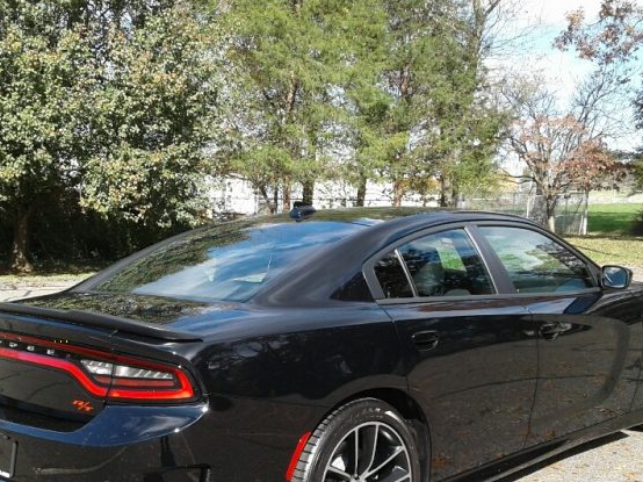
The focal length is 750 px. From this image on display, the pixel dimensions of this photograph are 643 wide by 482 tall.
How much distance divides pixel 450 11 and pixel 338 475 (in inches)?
1147

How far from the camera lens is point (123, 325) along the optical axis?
2656 millimetres

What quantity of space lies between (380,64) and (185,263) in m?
23.2

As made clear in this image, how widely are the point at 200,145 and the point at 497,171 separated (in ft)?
56.7

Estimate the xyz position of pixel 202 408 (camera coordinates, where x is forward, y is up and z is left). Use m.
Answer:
(2.54, -0.58, 0.41)

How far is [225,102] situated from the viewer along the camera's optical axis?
765 inches

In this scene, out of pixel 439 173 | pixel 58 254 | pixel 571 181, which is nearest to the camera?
pixel 58 254

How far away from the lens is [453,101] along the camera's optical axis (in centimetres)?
2883

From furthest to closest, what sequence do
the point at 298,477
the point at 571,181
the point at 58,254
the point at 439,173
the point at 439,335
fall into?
the point at 571,181 > the point at 439,173 > the point at 58,254 > the point at 439,335 > the point at 298,477

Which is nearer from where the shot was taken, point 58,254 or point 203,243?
point 203,243

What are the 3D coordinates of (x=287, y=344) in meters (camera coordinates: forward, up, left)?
(2.82, -0.39, 0.13)

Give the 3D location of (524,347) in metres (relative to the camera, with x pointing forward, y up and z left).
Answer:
(3.73, -0.53, -1.00)

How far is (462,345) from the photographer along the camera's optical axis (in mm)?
3438

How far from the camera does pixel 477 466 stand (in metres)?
3.55

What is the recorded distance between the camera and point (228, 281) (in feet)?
11.0

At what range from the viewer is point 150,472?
2.47 m

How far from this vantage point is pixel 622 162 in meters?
35.3

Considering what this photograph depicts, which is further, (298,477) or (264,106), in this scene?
(264,106)

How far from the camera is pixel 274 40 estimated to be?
80.6ft

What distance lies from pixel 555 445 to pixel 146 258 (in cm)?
240

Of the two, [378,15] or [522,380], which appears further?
[378,15]

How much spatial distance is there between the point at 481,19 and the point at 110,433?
34.1m

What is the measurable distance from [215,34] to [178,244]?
15.9 m
